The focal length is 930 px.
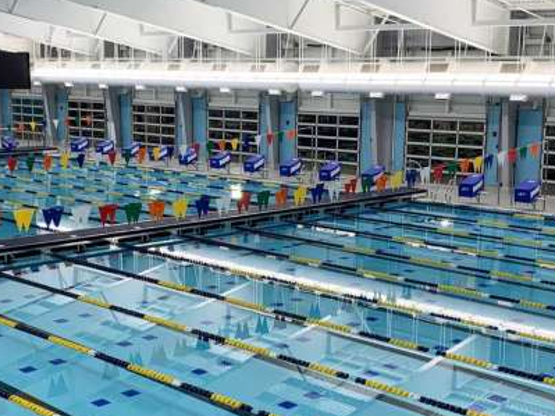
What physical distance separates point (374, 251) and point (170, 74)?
12303 millimetres

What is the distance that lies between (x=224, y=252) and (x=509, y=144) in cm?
991

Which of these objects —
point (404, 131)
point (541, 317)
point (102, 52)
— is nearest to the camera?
point (541, 317)

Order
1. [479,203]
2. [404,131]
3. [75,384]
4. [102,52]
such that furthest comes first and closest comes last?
[102,52]
[404,131]
[479,203]
[75,384]

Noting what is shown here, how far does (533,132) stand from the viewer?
22.3 m

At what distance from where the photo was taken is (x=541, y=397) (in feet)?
28.1

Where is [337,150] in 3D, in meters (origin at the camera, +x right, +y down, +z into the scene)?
(1.68, -1.60, 26.67)

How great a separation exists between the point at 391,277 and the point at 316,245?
2.71m

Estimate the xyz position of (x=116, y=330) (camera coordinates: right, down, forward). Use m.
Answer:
(-1.82, 1.38, 10.30)

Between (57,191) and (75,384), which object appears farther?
(57,191)

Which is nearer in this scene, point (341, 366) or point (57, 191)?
point (341, 366)

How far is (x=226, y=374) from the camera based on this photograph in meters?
8.85

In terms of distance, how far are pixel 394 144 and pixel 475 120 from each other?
2.44 m

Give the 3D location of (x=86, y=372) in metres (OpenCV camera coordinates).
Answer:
(-1.85, 1.59, 8.81)

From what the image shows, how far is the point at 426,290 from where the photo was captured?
41.7 feet

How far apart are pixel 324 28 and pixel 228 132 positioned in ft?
31.8

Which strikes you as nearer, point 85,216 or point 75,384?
point 75,384

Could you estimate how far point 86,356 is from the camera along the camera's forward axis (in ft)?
30.4

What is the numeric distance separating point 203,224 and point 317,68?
24.0 ft

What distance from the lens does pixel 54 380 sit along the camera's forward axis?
8515 mm

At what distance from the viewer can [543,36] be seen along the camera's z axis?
69.1ft

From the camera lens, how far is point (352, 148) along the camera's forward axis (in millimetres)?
26368

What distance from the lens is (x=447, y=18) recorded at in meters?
17.2
